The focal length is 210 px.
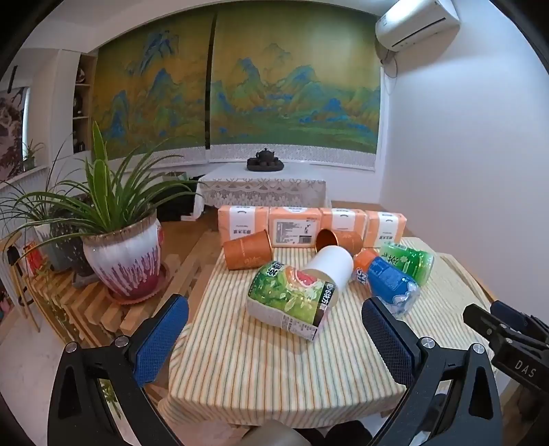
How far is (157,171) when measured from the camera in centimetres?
174.0

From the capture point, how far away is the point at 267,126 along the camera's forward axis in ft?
5.281

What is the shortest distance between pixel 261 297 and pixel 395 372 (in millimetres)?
194

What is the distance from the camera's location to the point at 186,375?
7.73 inches

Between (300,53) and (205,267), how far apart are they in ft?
6.051

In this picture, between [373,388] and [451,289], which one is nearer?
[373,388]

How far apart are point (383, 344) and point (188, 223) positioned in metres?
1.474

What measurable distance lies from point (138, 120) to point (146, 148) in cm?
31.2

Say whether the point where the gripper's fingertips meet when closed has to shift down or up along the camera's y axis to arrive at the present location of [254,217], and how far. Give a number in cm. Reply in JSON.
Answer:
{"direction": "up", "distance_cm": 7.0}

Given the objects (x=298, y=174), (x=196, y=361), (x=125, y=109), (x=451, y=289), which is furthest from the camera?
(x=125, y=109)

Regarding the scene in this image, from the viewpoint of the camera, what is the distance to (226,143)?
1670mm

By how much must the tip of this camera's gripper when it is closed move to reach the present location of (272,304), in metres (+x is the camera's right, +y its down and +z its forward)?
(-0.004, 0.049, 0.110)

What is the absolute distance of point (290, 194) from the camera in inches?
44.38

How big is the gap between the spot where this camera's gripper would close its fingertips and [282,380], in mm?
156

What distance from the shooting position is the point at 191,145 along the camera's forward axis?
64.74 inches

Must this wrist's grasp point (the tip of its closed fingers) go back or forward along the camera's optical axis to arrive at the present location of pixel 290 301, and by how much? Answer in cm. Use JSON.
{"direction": "forward", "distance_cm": 10.6}

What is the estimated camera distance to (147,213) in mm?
322

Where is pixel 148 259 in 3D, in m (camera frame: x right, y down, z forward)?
(-0.210, 0.042, 0.300)

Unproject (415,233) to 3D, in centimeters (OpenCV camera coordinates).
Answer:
(100.6, -0.1, 128.5)

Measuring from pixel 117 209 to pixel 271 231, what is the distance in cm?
31.9

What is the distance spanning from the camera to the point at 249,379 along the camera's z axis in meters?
0.204

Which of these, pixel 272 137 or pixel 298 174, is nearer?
pixel 298 174

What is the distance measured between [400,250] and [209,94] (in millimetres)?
1825

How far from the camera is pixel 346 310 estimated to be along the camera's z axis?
0.312m

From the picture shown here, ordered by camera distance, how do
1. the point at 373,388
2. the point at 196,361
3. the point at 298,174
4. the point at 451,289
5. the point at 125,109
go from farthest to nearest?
the point at 125,109, the point at 298,174, the point at 451,289, the point at 196,361, the point at 373,388

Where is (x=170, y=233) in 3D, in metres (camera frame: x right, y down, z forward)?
(-0.677, -0.005, 1.245)
